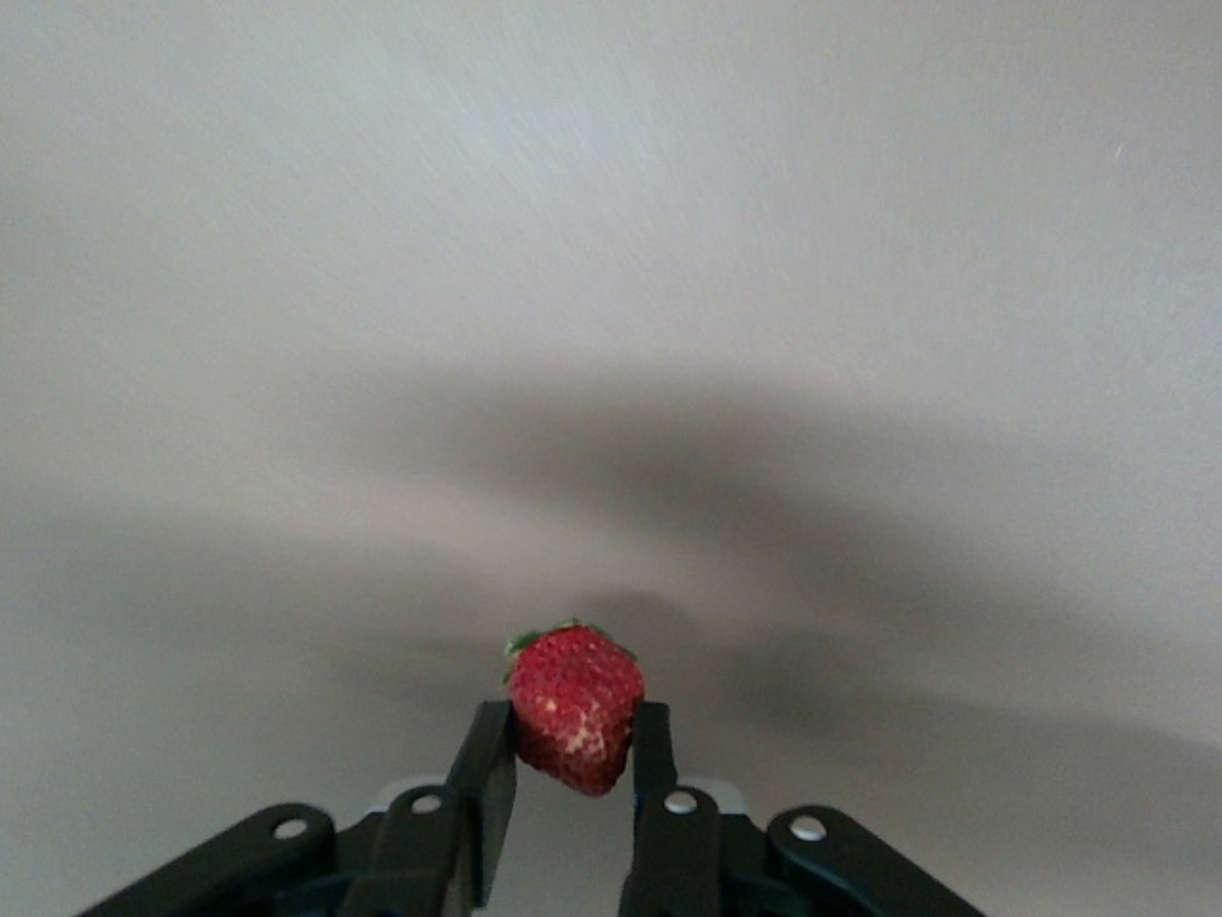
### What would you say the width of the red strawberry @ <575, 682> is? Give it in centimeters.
2.5 centimeters

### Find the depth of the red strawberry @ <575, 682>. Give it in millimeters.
143 millimeters

